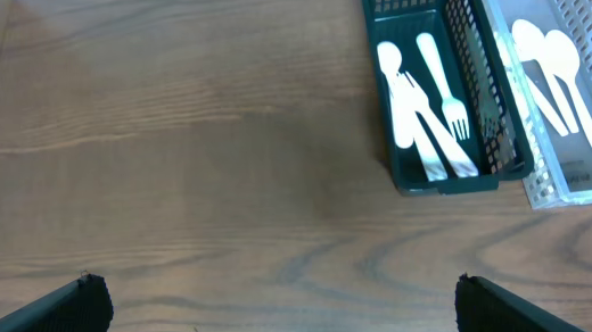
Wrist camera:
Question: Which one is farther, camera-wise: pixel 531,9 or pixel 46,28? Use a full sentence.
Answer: When pixel 531,9 and pixel 46,28 are compared by camera distance, the farther is pixel 46,28.

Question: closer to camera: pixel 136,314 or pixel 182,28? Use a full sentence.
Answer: Between pixel 136,314 and pixel 182,28, the lens is nearest to pixel 136,314.

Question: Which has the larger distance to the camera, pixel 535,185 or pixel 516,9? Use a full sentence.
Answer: Ranking pixel 535,185 and pixel 516,9 by depth, the farther comes out as pixel 516,9.

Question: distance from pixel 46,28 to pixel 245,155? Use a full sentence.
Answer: distance from pixel 46,28 to pixel 245,155 is roughly 18.5 inches

